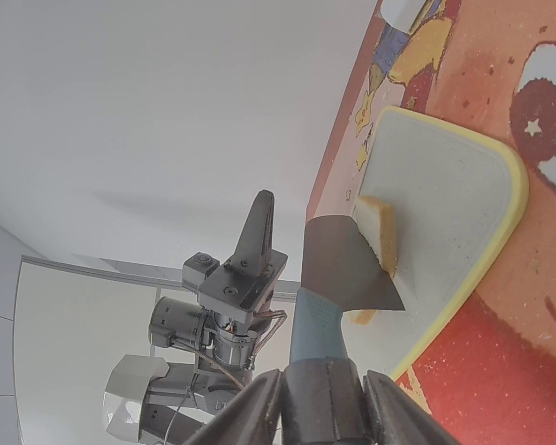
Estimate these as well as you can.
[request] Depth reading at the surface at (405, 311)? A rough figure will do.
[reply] 14 centimeters
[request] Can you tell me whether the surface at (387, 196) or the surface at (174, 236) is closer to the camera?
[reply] the surface at (387, 196)
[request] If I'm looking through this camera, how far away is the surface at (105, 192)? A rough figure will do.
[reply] 85 centimeters
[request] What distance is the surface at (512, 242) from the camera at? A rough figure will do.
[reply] 7 centimeters
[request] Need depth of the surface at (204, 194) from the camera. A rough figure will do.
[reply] 82 centimeters
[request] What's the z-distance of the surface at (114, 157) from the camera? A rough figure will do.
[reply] 68 centimeters
